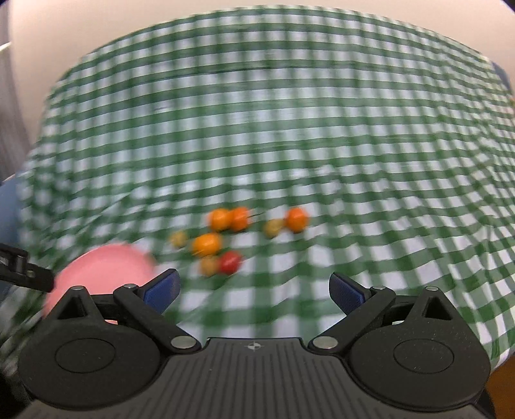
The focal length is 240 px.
Tell me if the red tomato near x=231, y=259 would slide into a 0.07 m opening without touching the sides. Return a boolean.
True
I'm wondering how far the pink plate near x=108, y=267 is from the green-and-white checked plastic cloth near x=376, y=124. Measure in meters.
About 0.657 m.
